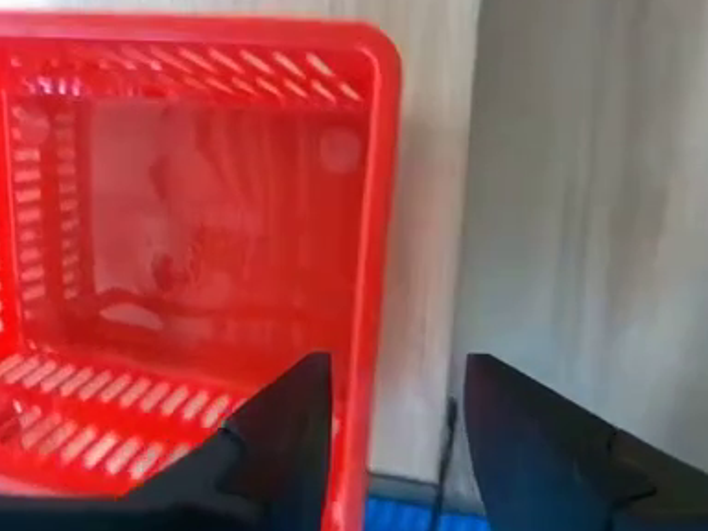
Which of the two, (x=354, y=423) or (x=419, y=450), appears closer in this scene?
(x=354, y=423)

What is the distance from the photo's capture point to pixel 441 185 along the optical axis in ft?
0.550

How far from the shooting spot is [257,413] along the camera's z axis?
0.078 meters

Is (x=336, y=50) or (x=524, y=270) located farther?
(x=524, y=270)

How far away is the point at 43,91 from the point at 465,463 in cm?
20.1

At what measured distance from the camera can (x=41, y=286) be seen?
0.211 m

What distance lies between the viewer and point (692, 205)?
19.1 centimetres

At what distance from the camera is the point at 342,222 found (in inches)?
7.05

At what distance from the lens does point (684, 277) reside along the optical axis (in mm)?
196

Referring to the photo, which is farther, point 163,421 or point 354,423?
point 163,421

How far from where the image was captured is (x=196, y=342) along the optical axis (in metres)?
0.199

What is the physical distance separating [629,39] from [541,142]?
4.0 cm

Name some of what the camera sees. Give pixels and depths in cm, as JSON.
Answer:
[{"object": "red basket", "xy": [102, 257], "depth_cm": 20.4}]

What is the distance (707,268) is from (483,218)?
0.074 metres

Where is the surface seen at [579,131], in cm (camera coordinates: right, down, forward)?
(7.4, -4.4, 19.6)

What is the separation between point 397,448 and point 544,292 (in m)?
0.076

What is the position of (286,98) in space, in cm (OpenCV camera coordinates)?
(-2.0, -4.8, 17.5)

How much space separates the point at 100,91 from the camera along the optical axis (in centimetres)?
19.2
